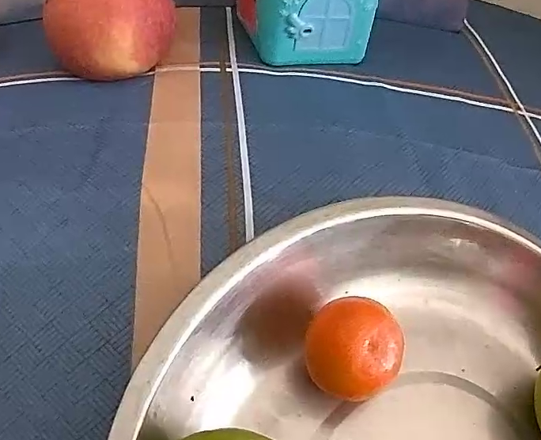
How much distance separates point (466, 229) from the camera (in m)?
0.19

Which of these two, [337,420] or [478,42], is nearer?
[337,420]

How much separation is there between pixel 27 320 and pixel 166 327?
0.07 m

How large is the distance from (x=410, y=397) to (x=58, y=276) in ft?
0.49

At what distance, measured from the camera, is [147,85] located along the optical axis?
259 mm

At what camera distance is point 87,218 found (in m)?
0.20

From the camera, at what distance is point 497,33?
370 millimetres

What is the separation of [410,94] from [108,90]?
17.6cm

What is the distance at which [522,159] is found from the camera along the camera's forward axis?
26.8cm

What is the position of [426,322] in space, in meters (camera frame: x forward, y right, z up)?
(0.192, 0.066, -0.039)

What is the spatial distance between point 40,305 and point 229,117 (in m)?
0.13

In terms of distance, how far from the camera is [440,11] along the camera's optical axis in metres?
0.34

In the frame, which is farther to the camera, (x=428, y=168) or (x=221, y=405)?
(x=428, y=168)

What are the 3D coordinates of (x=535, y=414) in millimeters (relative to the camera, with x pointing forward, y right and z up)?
(175, 120, -73)

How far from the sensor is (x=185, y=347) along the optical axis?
0.474 feet

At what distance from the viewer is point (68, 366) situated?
0.528ft

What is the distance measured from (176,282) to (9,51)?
219 millimetres

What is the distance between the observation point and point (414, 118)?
10.60 inches

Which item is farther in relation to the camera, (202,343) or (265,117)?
(265,117)

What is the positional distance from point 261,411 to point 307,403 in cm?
1.8

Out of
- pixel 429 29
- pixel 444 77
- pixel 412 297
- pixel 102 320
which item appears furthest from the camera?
pixel 429 29

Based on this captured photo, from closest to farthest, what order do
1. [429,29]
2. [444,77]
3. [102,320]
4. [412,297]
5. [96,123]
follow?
[102,320] < [412,297] < [96,123] < [444,77] < [429,29]

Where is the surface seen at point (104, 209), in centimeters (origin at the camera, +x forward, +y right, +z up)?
(20.1, -7.1, 0.6)
